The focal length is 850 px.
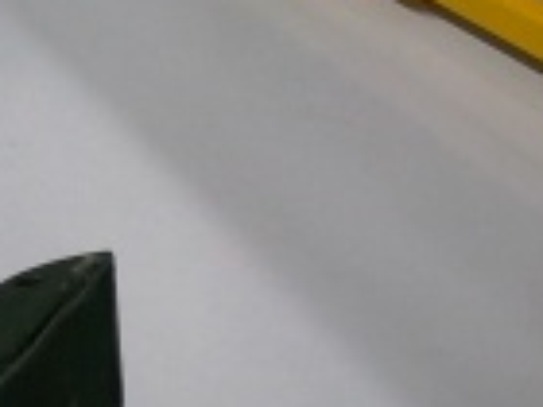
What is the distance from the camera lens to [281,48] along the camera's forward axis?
32.1 cm

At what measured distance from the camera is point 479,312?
0.218m

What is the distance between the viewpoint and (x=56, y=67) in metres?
0.336

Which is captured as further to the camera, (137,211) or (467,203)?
(137,211)

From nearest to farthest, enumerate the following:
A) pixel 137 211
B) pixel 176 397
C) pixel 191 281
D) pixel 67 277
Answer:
1. pixel 67 277
2. pixel 176 397
3. pixel 191 281
4. pixel 137 211

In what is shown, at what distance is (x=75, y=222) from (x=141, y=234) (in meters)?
0.023

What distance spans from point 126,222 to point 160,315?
4.1 cm

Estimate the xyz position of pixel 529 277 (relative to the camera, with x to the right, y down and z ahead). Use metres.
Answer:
(0.070, 0.020, 0.224)

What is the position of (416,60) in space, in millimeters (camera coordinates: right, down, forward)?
(53, -52, 303)

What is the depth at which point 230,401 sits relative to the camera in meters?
0.212

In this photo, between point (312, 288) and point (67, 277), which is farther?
point (312, 288)

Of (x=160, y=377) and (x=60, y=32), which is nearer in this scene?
(x=160, y=377)

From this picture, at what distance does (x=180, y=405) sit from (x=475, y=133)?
0.419 feet

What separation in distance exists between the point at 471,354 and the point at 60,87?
0.628 ft

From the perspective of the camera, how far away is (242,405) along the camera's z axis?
211 mm

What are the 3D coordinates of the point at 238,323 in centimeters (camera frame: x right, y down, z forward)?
(-0.8, 3.3, 23.0)

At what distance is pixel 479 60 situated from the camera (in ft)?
0.976

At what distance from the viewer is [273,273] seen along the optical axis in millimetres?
241

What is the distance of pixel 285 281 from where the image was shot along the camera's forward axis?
238mm

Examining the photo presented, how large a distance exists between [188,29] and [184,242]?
0.118 metres

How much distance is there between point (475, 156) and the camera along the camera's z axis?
0.261 m

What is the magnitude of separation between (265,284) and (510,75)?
0.119 m

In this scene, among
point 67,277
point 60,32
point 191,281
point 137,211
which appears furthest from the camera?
point 60,32
